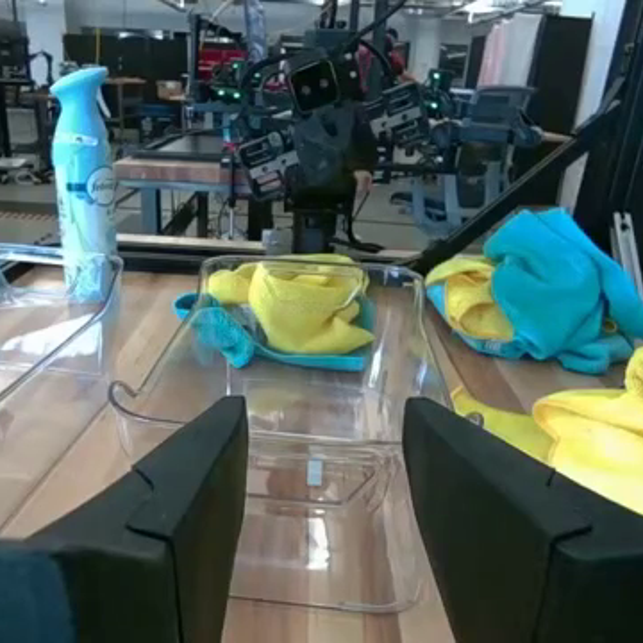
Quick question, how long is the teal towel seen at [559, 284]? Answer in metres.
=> 0.171
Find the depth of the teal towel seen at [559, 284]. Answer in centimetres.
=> 53.2
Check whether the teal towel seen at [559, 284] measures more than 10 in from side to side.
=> Nope.
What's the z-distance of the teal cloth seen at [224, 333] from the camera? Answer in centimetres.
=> 50.0
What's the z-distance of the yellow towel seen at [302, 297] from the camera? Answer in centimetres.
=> 53.4
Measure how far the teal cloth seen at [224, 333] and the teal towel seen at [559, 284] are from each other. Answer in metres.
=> 0.311
